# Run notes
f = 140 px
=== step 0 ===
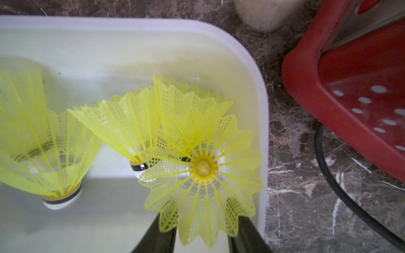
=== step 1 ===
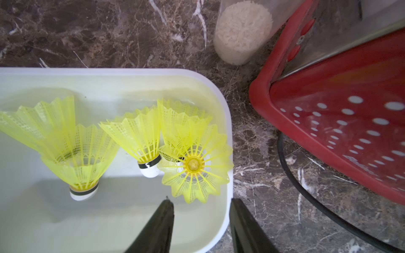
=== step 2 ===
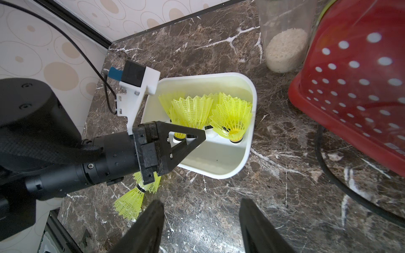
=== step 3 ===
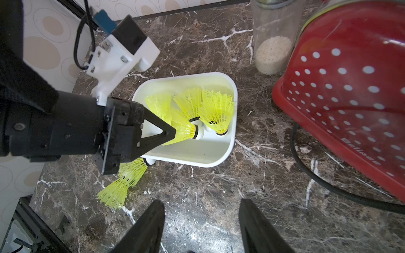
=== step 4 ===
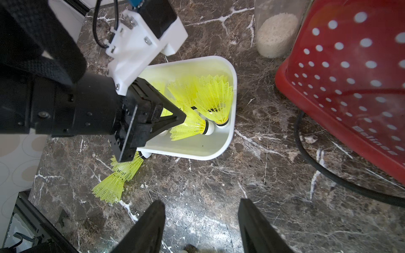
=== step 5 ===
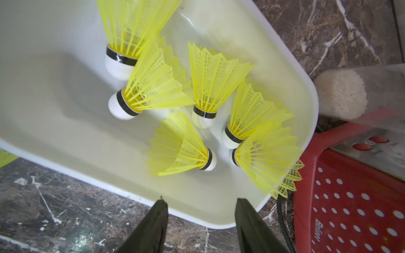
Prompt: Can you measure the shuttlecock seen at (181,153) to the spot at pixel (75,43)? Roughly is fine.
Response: 0.13 metres.

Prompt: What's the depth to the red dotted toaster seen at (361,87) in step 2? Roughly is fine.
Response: 0.11 metres.

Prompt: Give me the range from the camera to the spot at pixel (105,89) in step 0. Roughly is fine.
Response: 0.14 metres.

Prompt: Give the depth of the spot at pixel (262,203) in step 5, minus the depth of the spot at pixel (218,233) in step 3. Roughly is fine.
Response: -0.11 metres.

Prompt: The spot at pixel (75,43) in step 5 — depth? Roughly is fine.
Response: 0.13 metres.

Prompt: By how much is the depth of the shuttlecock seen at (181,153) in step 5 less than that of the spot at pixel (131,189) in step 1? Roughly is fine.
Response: 0.05 metres.

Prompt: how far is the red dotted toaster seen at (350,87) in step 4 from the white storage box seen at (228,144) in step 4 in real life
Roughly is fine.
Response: 0.14 metres.

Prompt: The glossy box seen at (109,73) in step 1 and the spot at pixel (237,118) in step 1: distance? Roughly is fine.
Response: 0.16 metres.

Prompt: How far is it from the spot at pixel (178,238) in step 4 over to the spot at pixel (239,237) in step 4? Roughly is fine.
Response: 0.12 metres.

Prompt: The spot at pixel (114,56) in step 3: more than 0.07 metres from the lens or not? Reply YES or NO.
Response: YES.

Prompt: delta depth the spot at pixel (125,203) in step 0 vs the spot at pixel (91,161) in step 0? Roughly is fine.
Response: 0.03 metres.

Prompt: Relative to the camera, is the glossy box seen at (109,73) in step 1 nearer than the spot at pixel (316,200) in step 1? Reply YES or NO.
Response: YES.

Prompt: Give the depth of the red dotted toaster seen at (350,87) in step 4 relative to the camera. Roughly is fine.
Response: 0.13 metres.

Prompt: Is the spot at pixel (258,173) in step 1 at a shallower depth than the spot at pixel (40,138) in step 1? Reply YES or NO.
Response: NO.

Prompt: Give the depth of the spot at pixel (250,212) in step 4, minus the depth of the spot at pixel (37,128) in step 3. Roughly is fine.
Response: -0.03 metres.

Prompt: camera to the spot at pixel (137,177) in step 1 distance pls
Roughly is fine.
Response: 0.19 metres.

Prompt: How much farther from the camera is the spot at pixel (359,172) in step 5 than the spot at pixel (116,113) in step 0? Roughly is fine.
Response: 0.06 metres.

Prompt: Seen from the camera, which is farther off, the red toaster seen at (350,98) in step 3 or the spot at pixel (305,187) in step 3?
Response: The spot at pixel (305,187) in step 3.

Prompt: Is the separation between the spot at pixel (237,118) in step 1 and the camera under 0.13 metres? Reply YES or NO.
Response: NO.

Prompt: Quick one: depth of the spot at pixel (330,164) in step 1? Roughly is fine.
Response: 0.19 metres.

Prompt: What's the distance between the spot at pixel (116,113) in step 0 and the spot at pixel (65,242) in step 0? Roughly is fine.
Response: 0.14 metres.

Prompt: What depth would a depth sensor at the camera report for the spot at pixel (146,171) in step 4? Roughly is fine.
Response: 0.33 metres.

